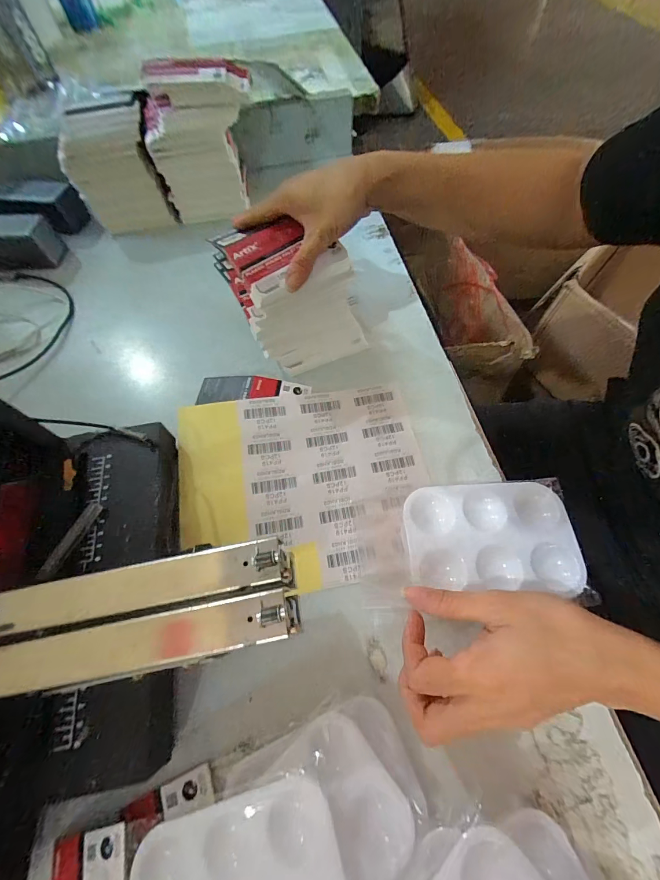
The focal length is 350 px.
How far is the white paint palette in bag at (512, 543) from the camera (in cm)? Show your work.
Endpoints: (403, 526), (579, 545)
Real size ≈ 13.4 cm
Apparent size = sqrt((579 - 403)^2 + (545 - 526)^2) = 177 px
Depth = focal length * real size / apparent size = 350 * 13.4 / 177 = 26.5 cm
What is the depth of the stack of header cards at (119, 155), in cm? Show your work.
Endpoints: (94, 101), (132, 234)
Real size ≈ 20.3 cm
Apparent size = sqrt((132 - 94)^2 + (234 - 101)^2) = 138 px
Depth = focal length * real size / apparent size = 350 * 20.3 / 138 = 51.5 cm
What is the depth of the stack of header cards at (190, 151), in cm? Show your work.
Endpoints: (196, 58), (196, 223)
Real size ≈ 23.8 cm
Apparent size = 223 - 58 = 165 px
Depth = focal length * real size / apparent size = 350 * 23.8 / 165 = 50.5 cm
